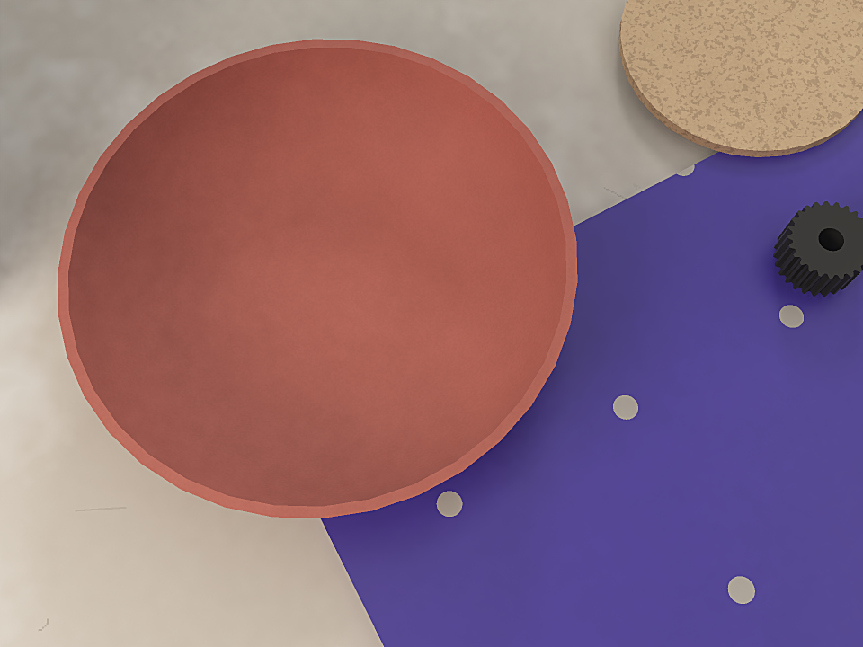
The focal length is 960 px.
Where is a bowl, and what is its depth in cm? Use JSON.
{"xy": [317, 279], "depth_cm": 29.7}
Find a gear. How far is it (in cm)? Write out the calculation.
Position in the image: (821, 249)
Edges: (818, 203), (818, 292)
Span in pixels = 292 - 203 = 89 px
True span ≈ 2.7 cm
Distance = focal length × true span / span in pixels = 960 × 2.7 / 89 = 29.1 cm
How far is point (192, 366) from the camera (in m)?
0.284
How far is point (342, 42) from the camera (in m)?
0.290
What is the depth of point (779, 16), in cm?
32.6
